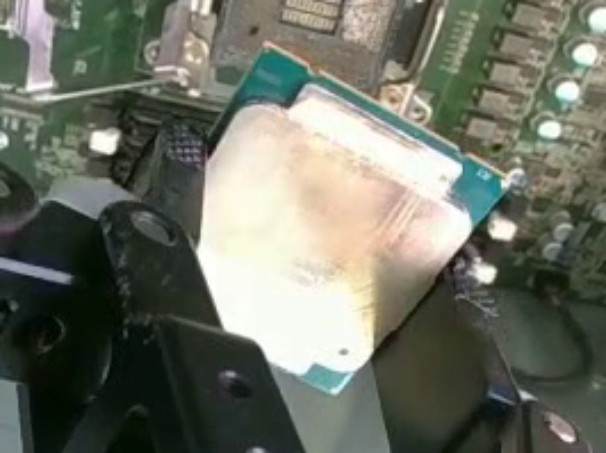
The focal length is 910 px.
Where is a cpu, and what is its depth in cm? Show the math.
Pixel: (333, 237)
Opposite edges: (205, 163), (428, 292)
Size in the image = sqrt((428 - 205)**2 + (292 - 163)**2) = 258 px
Physical size ~ 4.3 cm
Distance from the camera = focal length * physical size / size in the image = 910 * 4.3 / 258 = 15.2 cm
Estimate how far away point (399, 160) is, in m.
0.136
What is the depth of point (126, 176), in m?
0.329
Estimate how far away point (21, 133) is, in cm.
32.9
